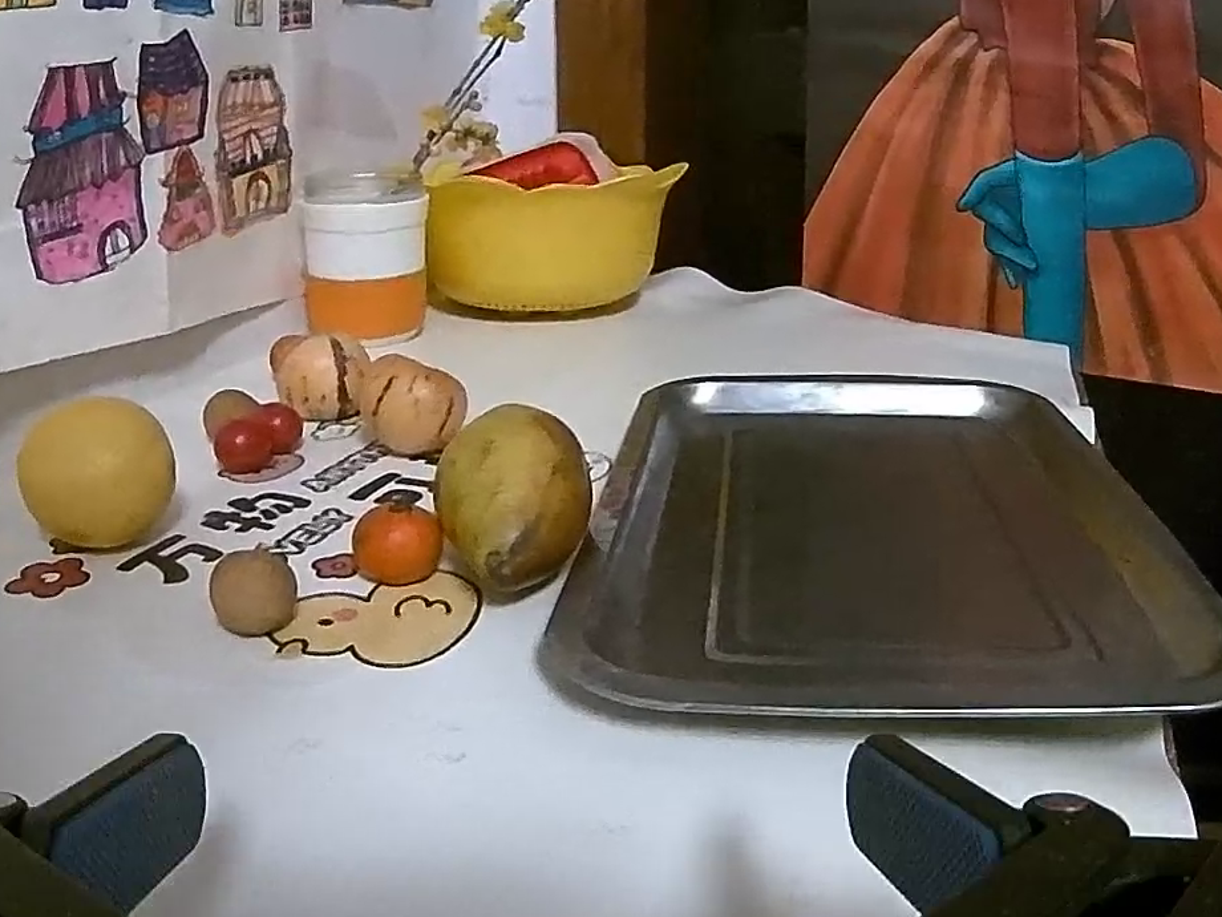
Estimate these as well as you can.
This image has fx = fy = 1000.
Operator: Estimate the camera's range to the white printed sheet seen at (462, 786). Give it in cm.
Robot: 22.9 cm.
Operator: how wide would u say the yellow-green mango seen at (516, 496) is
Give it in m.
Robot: 0.049 m.
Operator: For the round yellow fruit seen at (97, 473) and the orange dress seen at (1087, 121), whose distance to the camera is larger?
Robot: The orange dress.
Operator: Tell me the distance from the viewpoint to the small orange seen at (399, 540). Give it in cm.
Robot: 31.7 cm.
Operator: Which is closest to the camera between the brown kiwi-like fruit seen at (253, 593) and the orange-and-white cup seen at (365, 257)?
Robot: The brown kiwi-like fruit.
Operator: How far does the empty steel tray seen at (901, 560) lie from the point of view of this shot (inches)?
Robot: 13.0 in.
